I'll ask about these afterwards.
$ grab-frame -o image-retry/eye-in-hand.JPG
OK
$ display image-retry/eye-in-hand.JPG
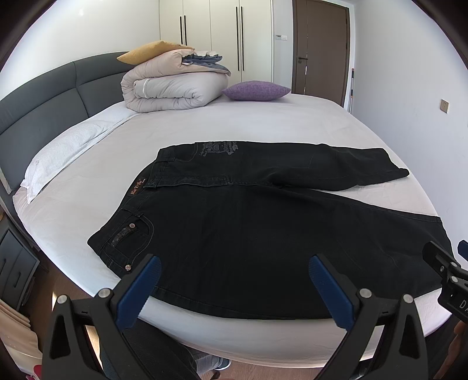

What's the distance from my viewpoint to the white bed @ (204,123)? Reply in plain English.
The white bed @ (204,123) appears at a camera distance of 738 mm.
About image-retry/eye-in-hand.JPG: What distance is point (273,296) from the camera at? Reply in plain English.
The camera sees point (273,296) at a depth of 197 mm.
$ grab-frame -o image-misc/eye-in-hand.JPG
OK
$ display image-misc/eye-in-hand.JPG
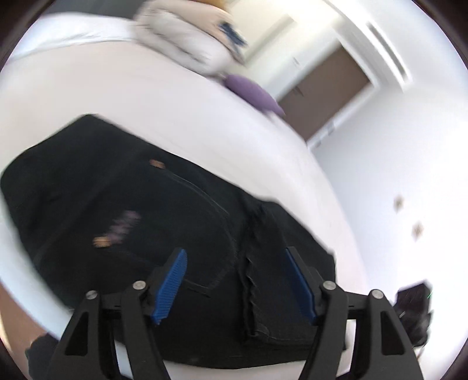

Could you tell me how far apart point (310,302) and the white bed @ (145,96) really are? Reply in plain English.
The 3D distance between point (310,302) and the white bed @ (145,96) comes to 422 mm.
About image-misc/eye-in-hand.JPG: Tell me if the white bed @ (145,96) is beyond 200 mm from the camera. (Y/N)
Y
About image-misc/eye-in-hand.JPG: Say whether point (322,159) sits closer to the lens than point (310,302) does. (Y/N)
N
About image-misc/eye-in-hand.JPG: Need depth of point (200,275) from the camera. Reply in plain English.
From the lens, point (200,275) is about 162 mm away.
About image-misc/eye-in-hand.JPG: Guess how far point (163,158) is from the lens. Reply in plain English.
The distance from the camera to point (163,158) is 222 mm.
